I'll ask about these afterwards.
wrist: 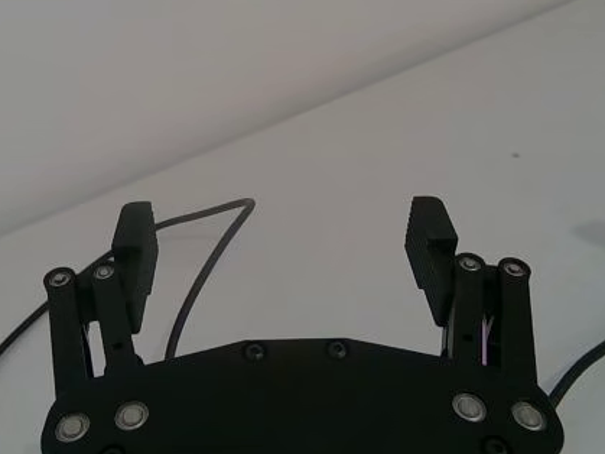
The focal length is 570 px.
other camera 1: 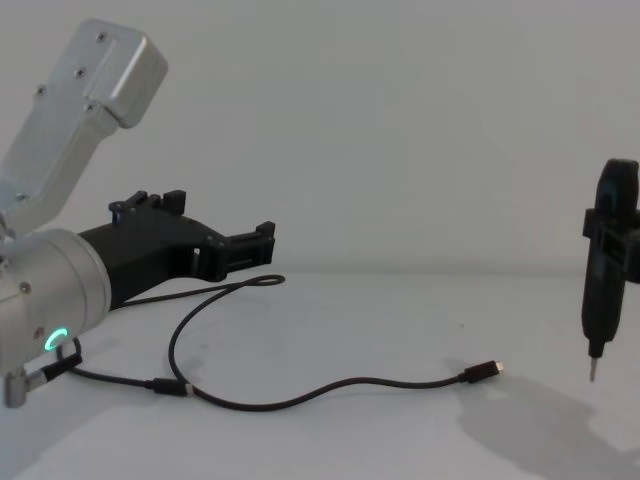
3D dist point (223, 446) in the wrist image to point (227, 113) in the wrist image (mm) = 448
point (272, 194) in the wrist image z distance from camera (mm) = 476
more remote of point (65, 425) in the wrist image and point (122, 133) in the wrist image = point (122, 133) in the wrist image
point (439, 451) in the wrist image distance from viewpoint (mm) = 105
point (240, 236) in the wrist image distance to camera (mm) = 439
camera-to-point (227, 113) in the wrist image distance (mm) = 523
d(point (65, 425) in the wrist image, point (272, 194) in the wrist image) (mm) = 378
